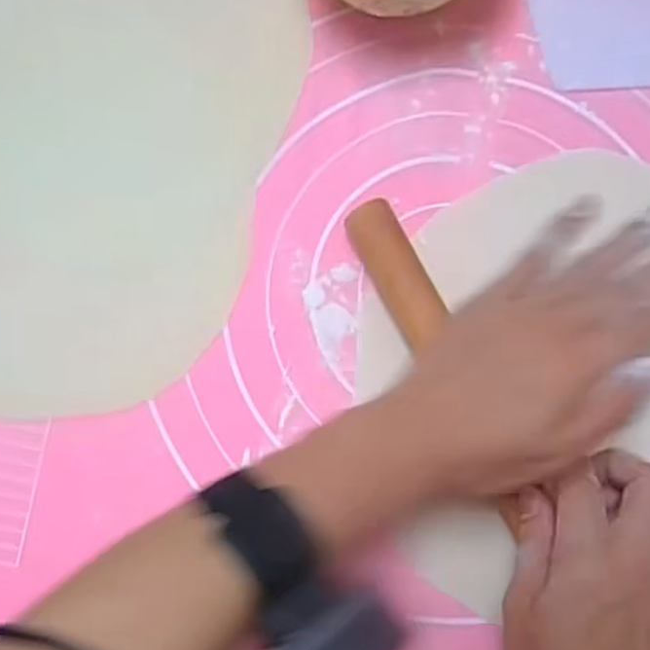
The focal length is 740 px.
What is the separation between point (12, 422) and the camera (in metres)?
0.404

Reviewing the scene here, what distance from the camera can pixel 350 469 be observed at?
0.300m

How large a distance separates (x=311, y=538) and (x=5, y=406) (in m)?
0.215

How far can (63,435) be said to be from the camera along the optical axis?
40.4 centimetres

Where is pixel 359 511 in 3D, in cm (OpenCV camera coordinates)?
(1.4, 7.7, 29.5)

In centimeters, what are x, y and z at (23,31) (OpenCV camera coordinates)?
(-16.5, -15.6, 41.9)

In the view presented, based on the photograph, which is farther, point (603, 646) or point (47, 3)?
point (47, 3)

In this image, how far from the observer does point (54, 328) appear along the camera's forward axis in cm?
41.0

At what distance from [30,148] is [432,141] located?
0.221 m

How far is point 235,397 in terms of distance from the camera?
16.09 inches

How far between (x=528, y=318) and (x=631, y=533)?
0.103 meters

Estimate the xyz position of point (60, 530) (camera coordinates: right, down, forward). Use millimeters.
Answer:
(-147, 114, 390)

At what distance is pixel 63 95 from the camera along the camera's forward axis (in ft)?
1.371

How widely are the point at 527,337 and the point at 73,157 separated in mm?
262

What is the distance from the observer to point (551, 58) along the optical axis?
1.457 ft

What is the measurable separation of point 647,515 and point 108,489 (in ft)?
0.889

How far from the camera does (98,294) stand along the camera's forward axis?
41.6 cm

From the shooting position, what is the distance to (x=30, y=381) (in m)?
0.407

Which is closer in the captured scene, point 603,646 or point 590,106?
point 603,646

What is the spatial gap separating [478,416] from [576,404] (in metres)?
0.039

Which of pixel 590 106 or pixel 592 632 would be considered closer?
pixel 592 632
